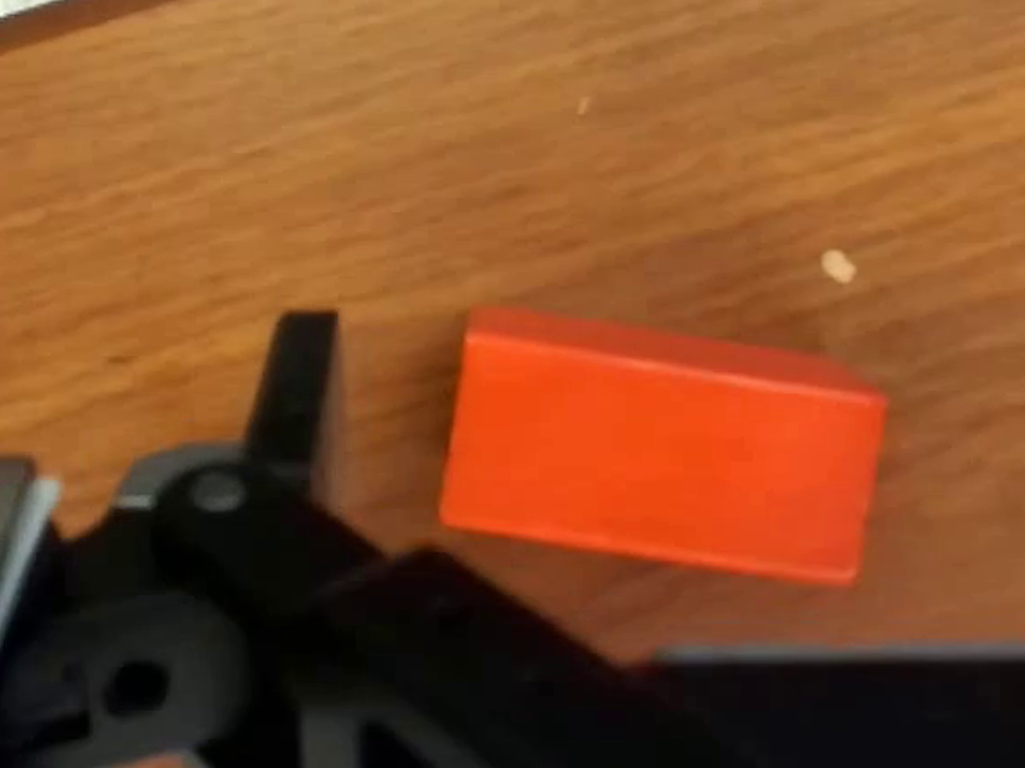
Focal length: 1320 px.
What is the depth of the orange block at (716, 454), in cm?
18.9
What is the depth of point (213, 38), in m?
0.22
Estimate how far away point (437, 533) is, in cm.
22.7
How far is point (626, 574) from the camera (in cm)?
22.5
